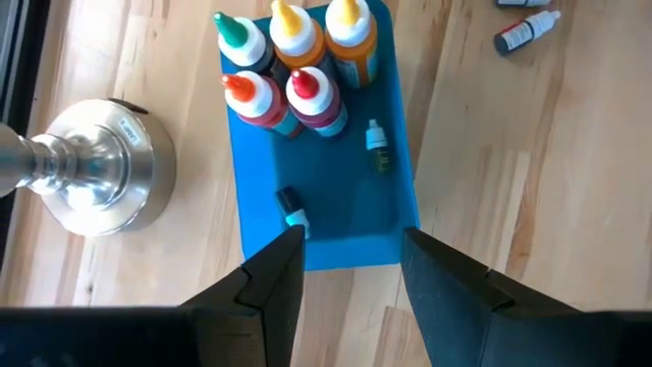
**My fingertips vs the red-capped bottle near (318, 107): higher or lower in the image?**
The fingertips are lower in the image.

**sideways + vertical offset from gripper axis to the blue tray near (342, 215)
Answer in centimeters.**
Shift 0.1 centimeters right and 6.5 centimeters down.

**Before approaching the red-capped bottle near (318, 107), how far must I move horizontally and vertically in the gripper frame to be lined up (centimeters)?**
It's 1.7 centimeters left and 3.1 centimeters up.

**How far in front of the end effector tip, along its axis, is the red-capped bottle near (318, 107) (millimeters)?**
That'd be 115 millimeters.

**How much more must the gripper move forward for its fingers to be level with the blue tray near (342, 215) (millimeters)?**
161 millimeters more.

